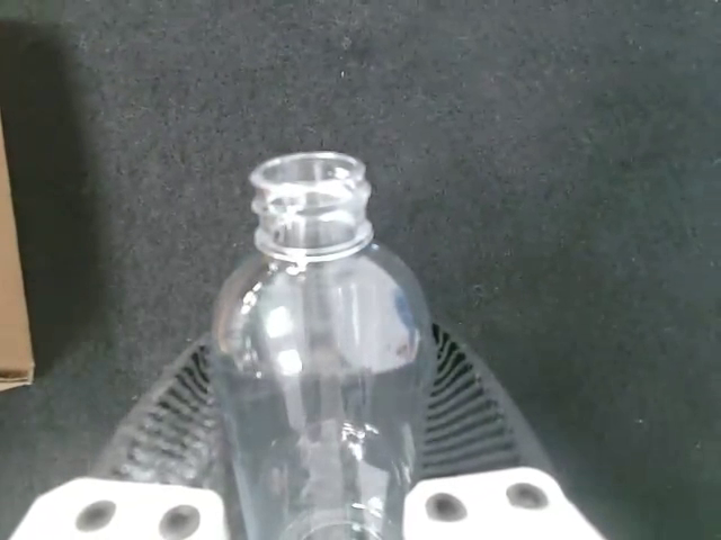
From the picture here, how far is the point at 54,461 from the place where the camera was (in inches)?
6.79

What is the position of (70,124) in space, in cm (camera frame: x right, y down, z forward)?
(-11.1, -5.5, 20.2)

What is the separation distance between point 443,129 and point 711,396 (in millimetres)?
131

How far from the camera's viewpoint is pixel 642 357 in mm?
175

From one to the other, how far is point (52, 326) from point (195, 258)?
0.182 ft

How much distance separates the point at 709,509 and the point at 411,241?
0.427 feet

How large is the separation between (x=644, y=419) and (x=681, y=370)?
0.021 m

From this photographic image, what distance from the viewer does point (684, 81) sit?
7.79 inches

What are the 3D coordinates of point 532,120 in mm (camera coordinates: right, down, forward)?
(68, -55, 196)

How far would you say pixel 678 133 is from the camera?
0.193 m

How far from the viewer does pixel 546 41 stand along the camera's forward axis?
20.3 cm

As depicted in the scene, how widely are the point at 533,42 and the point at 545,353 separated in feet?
0.400

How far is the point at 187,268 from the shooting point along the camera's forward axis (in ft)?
0.611

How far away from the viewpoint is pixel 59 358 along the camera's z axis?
0.593ft

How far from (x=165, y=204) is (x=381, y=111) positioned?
90 millimetres

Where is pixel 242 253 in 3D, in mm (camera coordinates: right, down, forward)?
(-41, -4, 187)

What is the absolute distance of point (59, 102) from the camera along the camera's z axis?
205mm

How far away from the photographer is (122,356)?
18.0 cm
